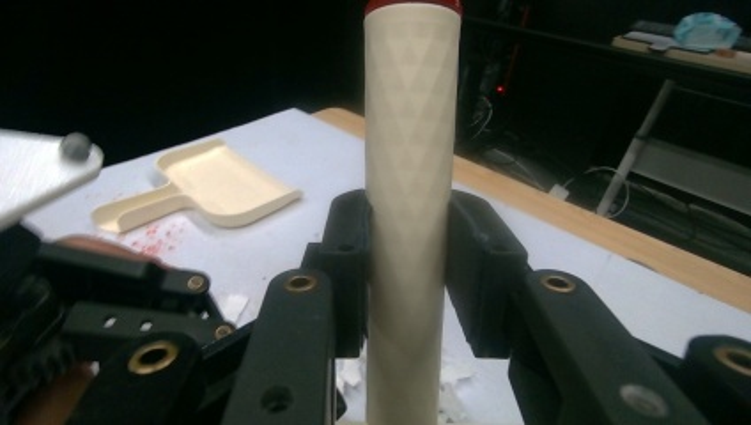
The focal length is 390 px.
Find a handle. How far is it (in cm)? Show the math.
Position in the image: (123, 215)
Edge pixels: (137, 195), (145, 222)
Apparent size = sqrt((145 - 137)**2 + (222 - 195)**2) = 28 px
Real size ~ 2.9 cm
Depth = focal length * real size / apparent size = 390 * 2.9 / 28 = 40.4 cm
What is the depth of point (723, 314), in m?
0.339
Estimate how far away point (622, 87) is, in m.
1.403
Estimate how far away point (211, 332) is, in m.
0.139
